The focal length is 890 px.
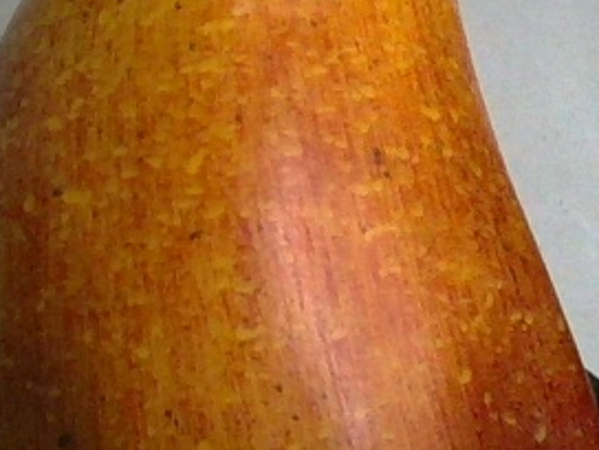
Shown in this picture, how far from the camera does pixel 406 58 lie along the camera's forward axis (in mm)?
75

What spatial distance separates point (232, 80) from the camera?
6.8 centimetres

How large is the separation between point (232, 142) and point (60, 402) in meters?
0.02

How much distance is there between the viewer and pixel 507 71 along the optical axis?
128mm

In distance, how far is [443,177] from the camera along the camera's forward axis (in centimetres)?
7.3

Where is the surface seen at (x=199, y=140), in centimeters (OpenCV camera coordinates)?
(-0.8, -0.6, 6.7)

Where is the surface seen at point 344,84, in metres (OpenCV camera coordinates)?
(0.003, -0.011, 0.071)

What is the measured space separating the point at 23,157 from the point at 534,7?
0.09 metres

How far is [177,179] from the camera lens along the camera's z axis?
0.07 metres

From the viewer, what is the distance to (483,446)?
68mm

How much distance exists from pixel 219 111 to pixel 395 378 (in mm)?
24

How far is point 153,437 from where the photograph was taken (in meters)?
0.06

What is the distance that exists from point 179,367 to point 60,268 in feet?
0.04

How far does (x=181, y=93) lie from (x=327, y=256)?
0.02 m

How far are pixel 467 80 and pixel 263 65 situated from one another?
0.02 m

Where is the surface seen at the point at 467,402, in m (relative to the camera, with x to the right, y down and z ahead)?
(0.012, 0.013, 0.068)

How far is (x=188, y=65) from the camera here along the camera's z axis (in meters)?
0.07

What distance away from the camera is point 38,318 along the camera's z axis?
6.6 centimetres
